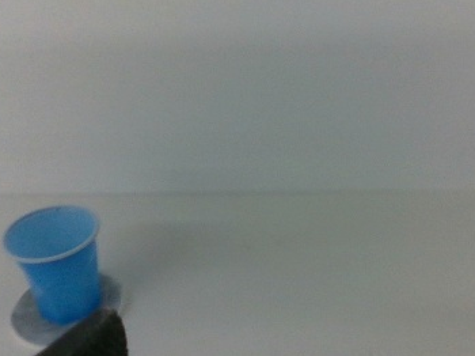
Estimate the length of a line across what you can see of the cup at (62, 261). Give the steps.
Physical size ≈ 5.8 cm
Edge pixels: (27, 280), (95, 244)
Apparent size = √((95 − 27)² + (280 − 244)²) = 77 px
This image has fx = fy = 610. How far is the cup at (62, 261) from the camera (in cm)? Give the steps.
Depth = focal length × physical size ÷ apparent size = 610 × 5.8 ÷ 77 = 45.9 cm
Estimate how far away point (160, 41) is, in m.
0.581
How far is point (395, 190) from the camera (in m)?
0.671
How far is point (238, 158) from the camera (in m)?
0.651
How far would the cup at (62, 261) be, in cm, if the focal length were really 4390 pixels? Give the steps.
Depth = focal length × physical size ÷ apparent size = 4390 × 5.8 ÷ 77 = 330.7 cm
